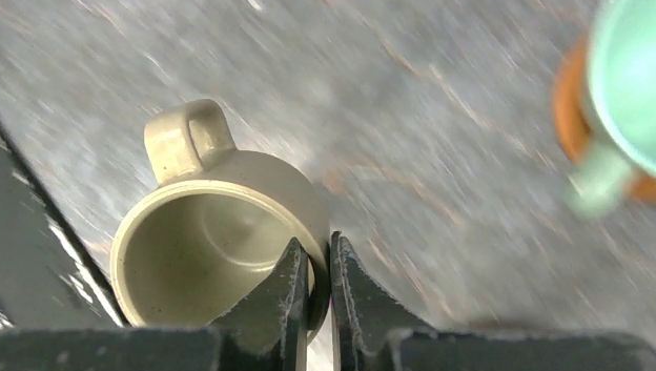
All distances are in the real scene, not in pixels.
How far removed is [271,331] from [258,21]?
20.9 cm

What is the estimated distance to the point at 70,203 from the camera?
25.9 cm

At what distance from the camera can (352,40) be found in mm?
241

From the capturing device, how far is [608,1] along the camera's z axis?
224 millimetres

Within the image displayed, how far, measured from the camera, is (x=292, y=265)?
0.377 feet

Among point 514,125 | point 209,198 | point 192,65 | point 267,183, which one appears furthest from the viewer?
point 192,65

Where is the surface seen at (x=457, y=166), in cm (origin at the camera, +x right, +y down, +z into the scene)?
(6.6, -0.9, 23.0)

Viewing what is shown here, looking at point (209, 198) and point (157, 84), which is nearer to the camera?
point (209, 198)

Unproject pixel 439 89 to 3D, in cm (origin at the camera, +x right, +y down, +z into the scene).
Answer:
(5.7, -4.9, 23.3)

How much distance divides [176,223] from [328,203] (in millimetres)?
102

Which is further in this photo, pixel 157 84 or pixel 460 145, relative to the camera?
pixel 157 84

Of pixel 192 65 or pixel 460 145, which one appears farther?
pixel 192 65

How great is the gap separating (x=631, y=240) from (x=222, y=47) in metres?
0.23

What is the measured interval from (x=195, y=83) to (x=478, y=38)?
0.15 metres

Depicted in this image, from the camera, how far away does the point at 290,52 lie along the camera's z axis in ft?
0.80

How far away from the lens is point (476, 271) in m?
0.23

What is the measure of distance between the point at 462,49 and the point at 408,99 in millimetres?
37

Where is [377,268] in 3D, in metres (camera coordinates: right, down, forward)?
(0.026, 0.043, 0.234)

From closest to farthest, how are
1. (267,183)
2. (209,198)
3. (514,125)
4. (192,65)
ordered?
(267,183)
(209,198)
(514,125)
(192,65)

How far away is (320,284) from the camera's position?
0.10 m

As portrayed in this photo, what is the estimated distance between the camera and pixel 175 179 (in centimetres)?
12.6

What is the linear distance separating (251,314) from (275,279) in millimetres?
21

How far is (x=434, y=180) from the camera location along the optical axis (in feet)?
0.76
